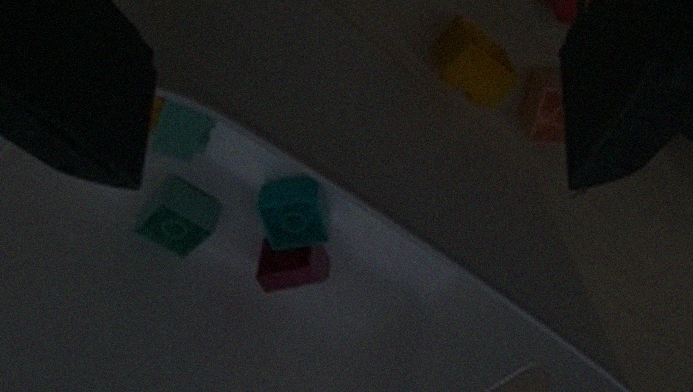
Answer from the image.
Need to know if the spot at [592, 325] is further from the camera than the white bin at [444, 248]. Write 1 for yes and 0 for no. 1
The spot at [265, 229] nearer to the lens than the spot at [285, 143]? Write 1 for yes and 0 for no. 0
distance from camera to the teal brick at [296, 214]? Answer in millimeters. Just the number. 330
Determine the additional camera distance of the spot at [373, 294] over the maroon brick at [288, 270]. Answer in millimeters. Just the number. 58
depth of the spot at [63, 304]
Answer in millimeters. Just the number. 295
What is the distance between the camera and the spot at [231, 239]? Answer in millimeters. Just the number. 367
